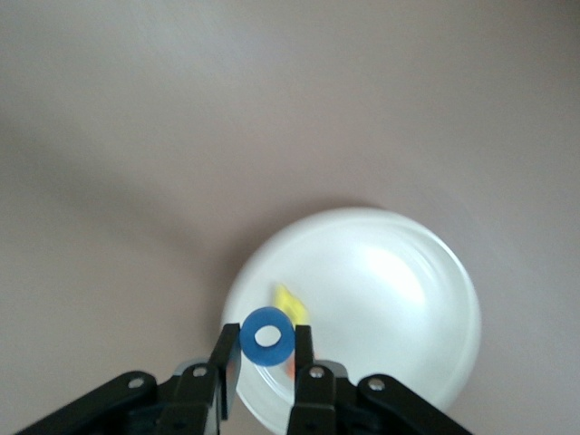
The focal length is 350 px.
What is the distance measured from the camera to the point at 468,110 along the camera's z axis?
0.270 meters

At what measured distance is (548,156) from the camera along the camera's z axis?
0.285 meters

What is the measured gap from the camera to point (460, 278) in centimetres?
27.0

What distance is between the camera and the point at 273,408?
284 mm

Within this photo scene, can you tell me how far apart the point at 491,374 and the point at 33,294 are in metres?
0.391

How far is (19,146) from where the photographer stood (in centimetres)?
24.2

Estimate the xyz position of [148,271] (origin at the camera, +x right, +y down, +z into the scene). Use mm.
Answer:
(-110, 40, 267)

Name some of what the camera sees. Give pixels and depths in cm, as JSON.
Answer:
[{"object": "beige plate", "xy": [390, 290], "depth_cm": 28.5}]

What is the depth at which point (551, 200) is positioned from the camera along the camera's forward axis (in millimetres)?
292

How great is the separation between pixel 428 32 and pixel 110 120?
23.8 cm

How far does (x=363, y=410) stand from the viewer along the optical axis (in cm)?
10.5

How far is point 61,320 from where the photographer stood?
0.268 meters

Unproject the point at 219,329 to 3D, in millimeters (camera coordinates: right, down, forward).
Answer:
(-58, 89, 282)

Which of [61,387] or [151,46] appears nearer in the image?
[151,46]

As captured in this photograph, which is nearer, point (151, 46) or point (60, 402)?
point (151, 46)

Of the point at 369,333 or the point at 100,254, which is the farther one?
the point at 369,333

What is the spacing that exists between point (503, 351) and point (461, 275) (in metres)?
0.109

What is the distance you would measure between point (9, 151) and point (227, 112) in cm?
15.3
